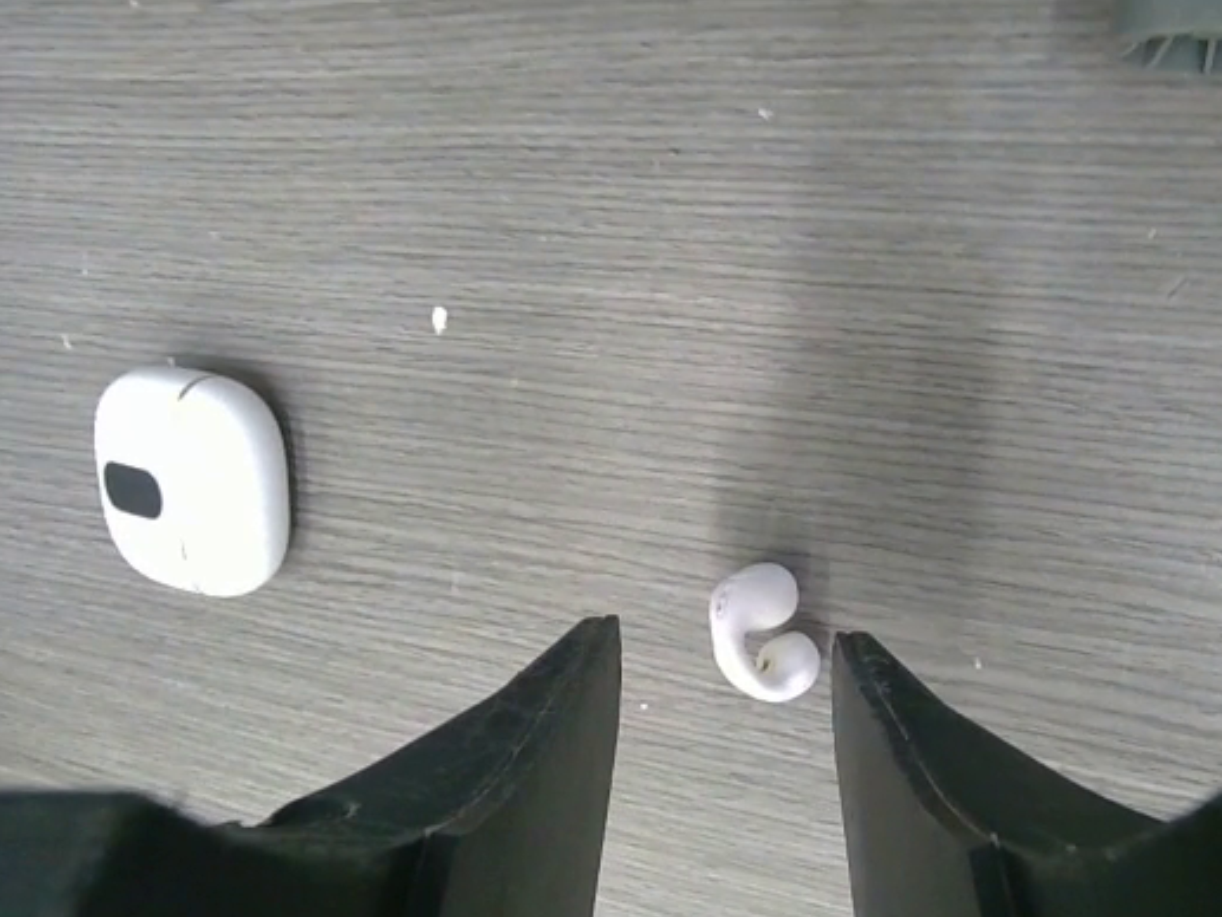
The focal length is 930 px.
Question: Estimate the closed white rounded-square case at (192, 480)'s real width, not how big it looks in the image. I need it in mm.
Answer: Around 43 mm, I'd say.

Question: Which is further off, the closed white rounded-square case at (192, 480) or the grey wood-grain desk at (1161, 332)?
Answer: The closed white rounded-square case is the farther one.

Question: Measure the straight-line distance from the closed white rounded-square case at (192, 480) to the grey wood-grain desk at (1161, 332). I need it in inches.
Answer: It's about 7.9 in.

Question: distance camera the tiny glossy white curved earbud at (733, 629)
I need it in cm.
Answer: Roughly 17.9 cm.

